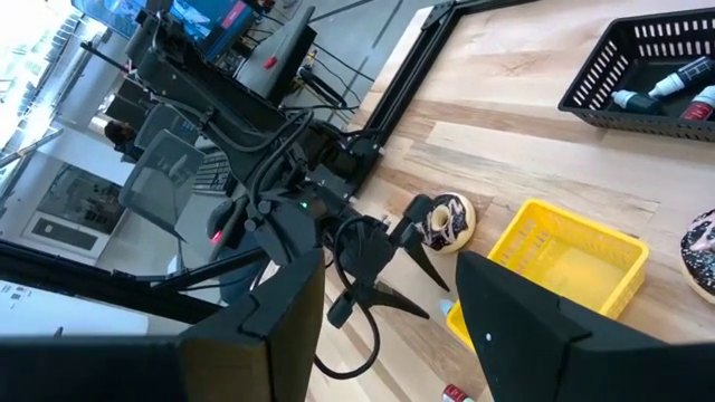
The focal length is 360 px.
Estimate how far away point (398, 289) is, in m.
0.514
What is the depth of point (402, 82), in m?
0.732
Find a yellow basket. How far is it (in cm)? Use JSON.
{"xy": [574, 256], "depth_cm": 35.9}
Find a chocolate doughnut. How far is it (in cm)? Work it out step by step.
Pixel: (445, 228)
Endpoints: (432, 249), (464, 198)
Size in the image = sqrt((464 - 432)^2 + (249 - 198)^2) = 60 px
Real size ≈ 7.7 cm
Distance from the camera = focal length * real size / size in the image = 360 * 7.7 / 60 = 46.2 cm
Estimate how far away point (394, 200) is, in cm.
60.8
